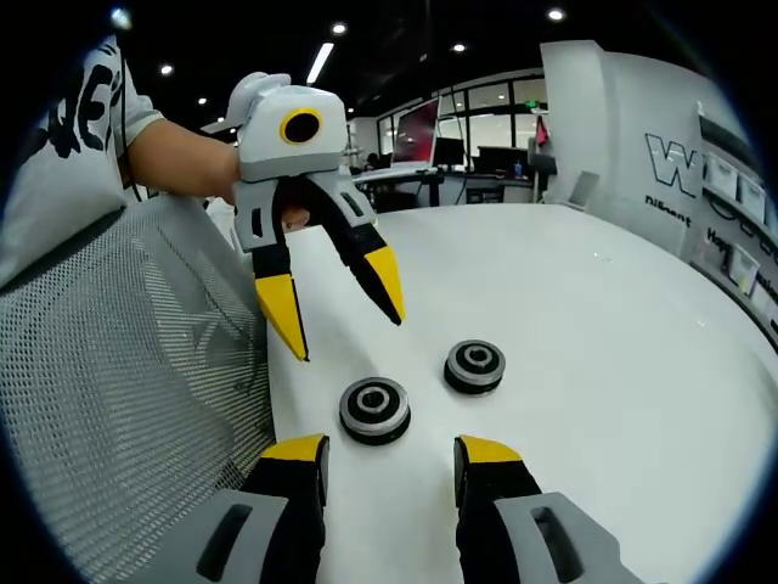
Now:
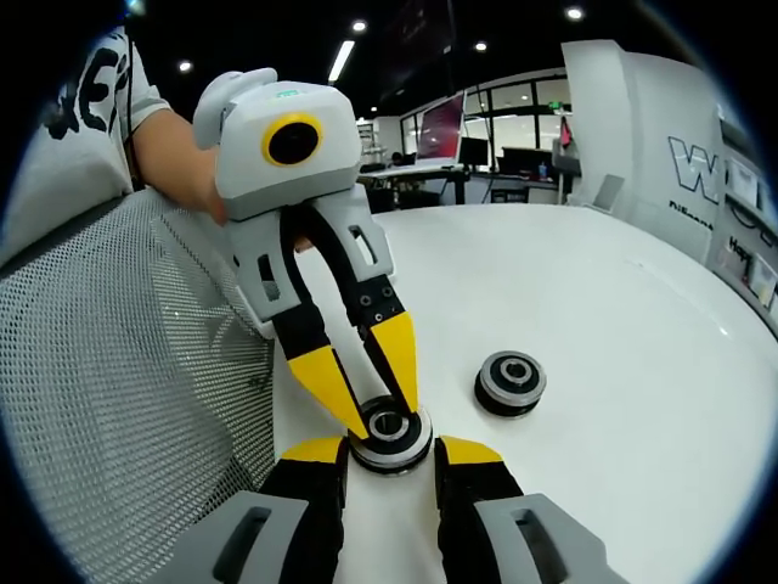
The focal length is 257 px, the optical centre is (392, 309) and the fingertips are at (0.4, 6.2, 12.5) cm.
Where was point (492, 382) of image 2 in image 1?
[458, 365]
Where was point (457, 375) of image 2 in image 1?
[429, 362]
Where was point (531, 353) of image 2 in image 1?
[495, 342]
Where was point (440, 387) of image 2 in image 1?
[415, 371]
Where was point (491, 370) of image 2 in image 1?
[457, 355]
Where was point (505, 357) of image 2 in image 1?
[469, 344]
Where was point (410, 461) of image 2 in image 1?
[389, 429]
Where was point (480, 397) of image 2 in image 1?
[448, 378]
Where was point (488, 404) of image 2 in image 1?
[455, 384]
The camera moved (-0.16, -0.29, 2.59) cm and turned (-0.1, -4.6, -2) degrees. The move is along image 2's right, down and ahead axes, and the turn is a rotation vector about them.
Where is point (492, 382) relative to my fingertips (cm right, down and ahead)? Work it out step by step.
Match in image 1: (458, 365)
Lens distortion: too large to triangulate
Depth ≈ 13.3 cm
Right of the camera ≈ 5.7 cm
Down from the camera ≈ 4.1 cm
Offset = (right, down, depth) − fingertips = (5.7, 4.1, 13.3) − (0.4, 6.2, 12.5) = (5.3, -2.1, 0.8) cm
Between the fingers? no
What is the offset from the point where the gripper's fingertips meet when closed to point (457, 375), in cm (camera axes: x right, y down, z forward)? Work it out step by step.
Match in image 1: (429, 362)
Lens distortion: too large to triangulate
Depth ≈ 16.7 cm
Right of the camera ≈ 4.5 cm
Down from the camera ≈ 4.5 cm
Offset = (right, down, depth) − fingertips = (4.5, 4.5, 16.7) − (0.4, 6.2, 12.5) = (4.1, -1.7, 4.2) cm
Between the fingers? no
